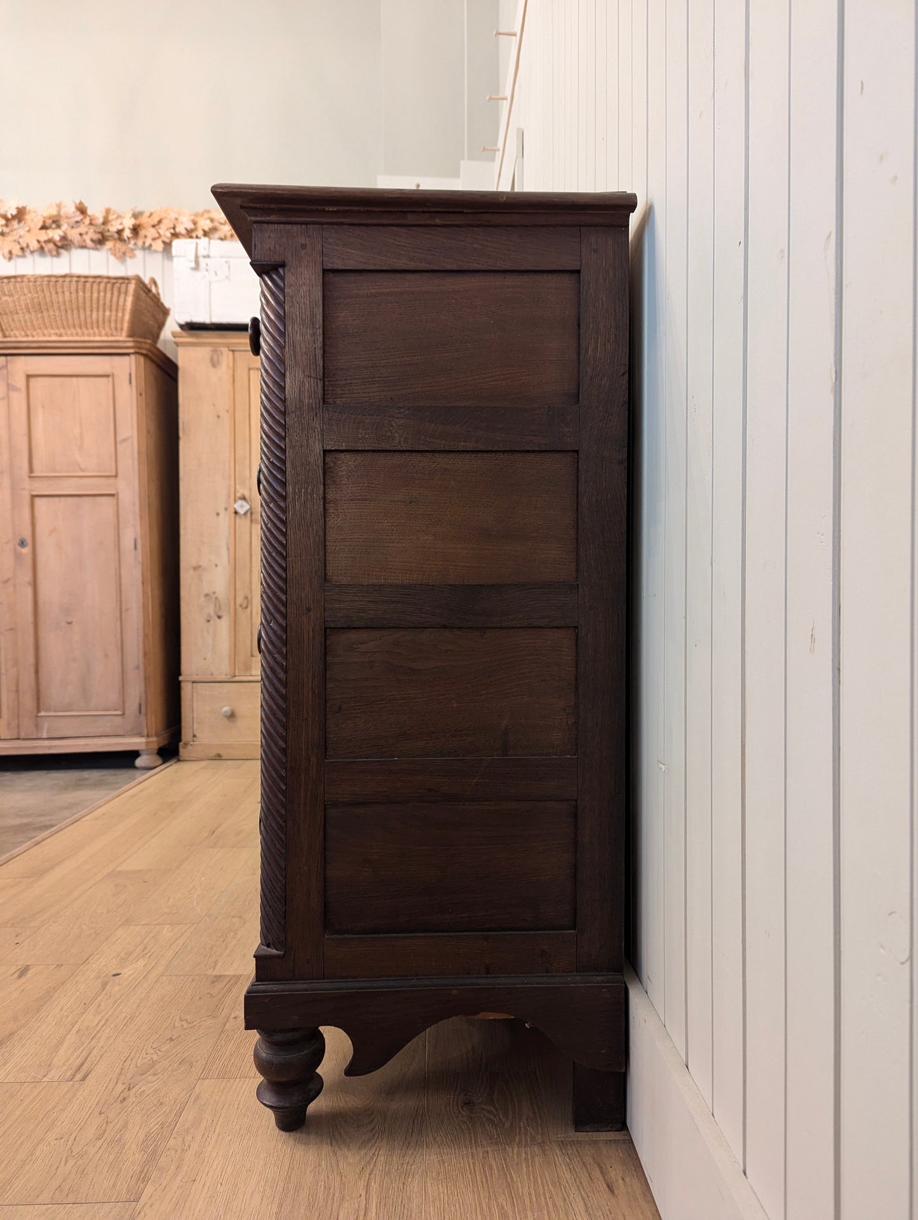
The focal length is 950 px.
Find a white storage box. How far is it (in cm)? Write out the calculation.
Pixel: (212, 283)
Opposite edges: (182, 239), (245, 325)
Size in pixels = sqrt((245 - 182)^2 + (325 - 239)^2) = 107 px
True size: about 39.2 cm
Depth = focal length * true size / size in pixels = 950 * 39.2 / 107 = 348.0 cm
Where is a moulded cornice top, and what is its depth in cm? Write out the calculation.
Pixel: (413, 209)
Opposite edges: (220, 205), (636, 205)
Size in pixels = 636 - 220 = 416 px
True size: about 54.1 cm
Depth = focal length * true size / size in pixels = 950 * 54.1 / 416 = 123.5 cm
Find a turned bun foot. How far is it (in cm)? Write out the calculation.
Pixel: (289, 1072)
Opposite edges: (286, 1130), (290, 1030)
Size in pixels = sqrt((290 - 286)^2 + (1130 - 1030)^2) = 100 px
True size: about 13.2 cm
Depth = focal length * true size / size in pixels = 950 * 13.2 / 100 = 125.4 cm
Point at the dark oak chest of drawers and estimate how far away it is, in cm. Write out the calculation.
Pixel: (441, 625)
Opposite edges: (441, 193), (441, 1013)
Size in pixels = 1013 - 193 = 820 px
True size: about 108.7 cm
Depth = focal length * true size / size in pixels = 950 * 108.7 / 820 = 125.9 cm
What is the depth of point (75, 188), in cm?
390.7
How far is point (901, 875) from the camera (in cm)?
70.0
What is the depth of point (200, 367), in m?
3.476
